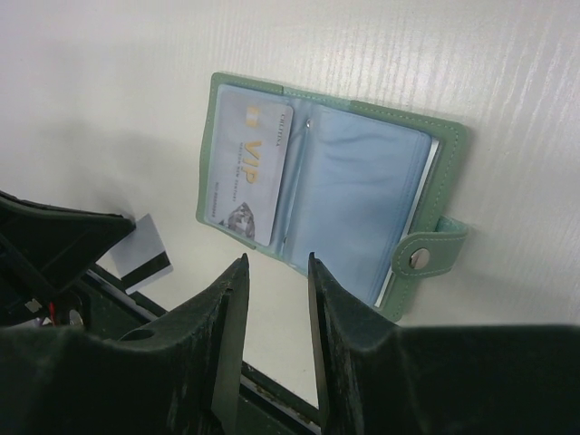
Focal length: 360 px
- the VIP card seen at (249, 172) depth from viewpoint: 219 millimeters
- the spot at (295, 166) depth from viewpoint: 200 millimeters
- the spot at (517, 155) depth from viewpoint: 148 millimeters
